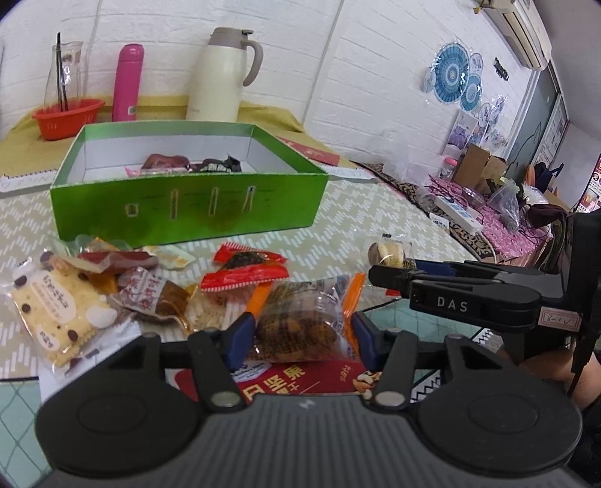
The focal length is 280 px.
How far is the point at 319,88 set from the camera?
2.538 feet

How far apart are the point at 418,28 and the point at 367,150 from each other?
1.859ft

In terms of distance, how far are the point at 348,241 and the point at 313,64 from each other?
0.670 metres

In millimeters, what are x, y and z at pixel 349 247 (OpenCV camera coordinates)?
(46, -2, 323)

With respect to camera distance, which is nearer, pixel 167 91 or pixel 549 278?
pixel 549 278

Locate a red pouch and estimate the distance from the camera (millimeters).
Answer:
(296, 383), 156 millimeters

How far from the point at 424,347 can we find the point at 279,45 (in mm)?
819

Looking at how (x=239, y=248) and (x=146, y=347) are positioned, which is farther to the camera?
(x=239, y=248)

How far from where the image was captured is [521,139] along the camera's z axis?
5.631 ft

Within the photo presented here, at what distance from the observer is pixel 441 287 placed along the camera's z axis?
0.164 m

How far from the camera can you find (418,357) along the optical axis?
0.087 m

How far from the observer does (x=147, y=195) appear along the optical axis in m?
0.195

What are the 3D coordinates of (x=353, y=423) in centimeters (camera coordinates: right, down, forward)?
(0.9, 3.6, 4.9)

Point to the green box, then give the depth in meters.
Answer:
(187, 210), 0.227 meters

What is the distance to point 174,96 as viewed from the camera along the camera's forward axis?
576 millimetres

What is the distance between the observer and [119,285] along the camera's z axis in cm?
17.0

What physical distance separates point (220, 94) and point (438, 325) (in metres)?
0.618

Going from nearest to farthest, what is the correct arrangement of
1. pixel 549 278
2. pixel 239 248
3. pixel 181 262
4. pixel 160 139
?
1. pixel 549 278
2. pixel 181 262
3. pixel 239 248
4. pixel 160 139

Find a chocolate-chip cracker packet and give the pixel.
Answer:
(56,312)

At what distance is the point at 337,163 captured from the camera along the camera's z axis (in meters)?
0.584
